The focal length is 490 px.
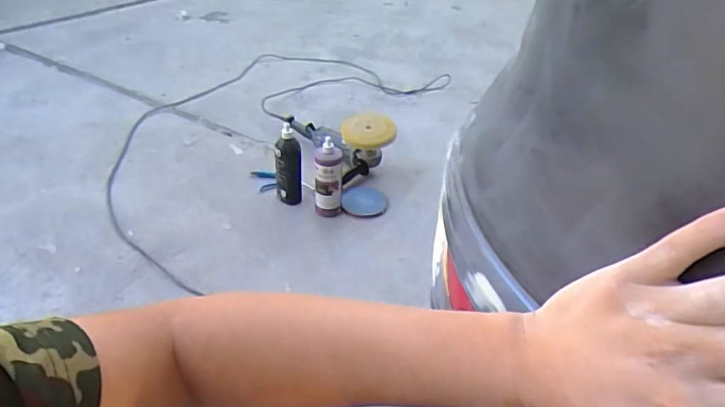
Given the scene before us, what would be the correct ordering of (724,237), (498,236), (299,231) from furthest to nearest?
(299,231)
(498,236)
(724,237)

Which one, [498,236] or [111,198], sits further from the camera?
[111,198]

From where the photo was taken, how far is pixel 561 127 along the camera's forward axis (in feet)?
0.992

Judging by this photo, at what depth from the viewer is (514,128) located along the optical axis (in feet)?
1.172

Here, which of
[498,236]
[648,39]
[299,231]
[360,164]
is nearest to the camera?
[648,39]

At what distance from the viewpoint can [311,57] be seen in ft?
7.358

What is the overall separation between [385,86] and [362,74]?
6.05 inches

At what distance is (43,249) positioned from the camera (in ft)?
4.329

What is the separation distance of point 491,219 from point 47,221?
141.5 centimetres

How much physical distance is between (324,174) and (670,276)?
1.151m

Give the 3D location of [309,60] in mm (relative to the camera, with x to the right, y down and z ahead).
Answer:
(-242, -654, 2252)

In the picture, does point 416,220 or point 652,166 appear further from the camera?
point 416,220

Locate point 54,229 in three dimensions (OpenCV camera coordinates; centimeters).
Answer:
(-84.8, 7.1, 135.7)

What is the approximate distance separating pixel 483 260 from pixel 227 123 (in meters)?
1.665

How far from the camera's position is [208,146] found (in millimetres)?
1717

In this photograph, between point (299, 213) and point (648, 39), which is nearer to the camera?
point (648, 39)

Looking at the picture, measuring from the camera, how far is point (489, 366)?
27.6 cm

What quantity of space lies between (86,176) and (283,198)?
0.673m

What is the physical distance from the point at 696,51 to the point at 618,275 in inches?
4.33

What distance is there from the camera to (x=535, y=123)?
1.080 feet

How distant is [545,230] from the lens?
30.9 centimetres

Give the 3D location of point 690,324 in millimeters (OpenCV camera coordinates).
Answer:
(145, 53, 217)

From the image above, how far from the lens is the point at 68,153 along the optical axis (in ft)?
5.611
